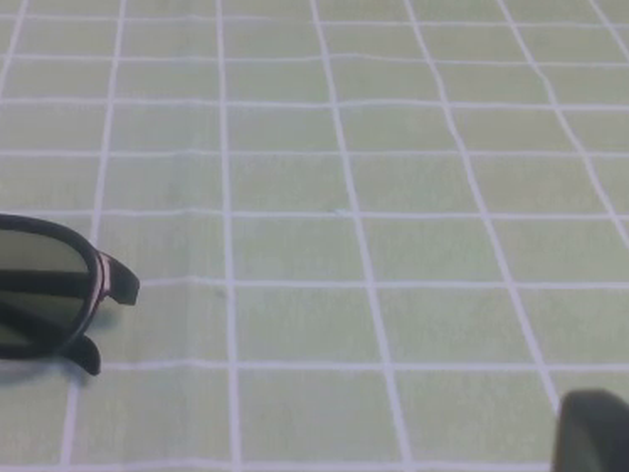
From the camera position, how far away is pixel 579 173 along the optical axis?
1.454 feet

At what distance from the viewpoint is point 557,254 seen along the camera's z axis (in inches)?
15.66

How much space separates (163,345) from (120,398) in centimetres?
2.8

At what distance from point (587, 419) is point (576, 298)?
277mm

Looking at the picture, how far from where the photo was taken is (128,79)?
47.6 cm

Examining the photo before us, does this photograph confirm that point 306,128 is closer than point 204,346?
No

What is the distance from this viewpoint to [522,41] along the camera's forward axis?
0.535 meters

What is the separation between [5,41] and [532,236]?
0.885 ft

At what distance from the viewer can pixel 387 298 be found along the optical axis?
369 mm

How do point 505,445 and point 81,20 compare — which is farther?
point 81,20

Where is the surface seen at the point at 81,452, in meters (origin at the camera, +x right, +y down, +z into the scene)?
(-0.070, 0.065, 0.301)

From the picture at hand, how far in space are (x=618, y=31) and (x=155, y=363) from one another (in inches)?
13.27

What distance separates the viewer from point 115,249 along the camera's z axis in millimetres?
379

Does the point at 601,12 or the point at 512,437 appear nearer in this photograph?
the point at 512,437

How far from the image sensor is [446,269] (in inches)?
15.15

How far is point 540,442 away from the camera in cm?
32.1

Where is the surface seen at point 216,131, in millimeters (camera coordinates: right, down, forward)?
(-43, -46, 447)

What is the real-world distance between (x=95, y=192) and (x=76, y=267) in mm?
76

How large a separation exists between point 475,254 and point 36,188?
0.573 feet

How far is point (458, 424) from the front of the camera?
12.76 inches

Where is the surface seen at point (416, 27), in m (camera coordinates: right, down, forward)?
(0.052, -0.107, 0.539)
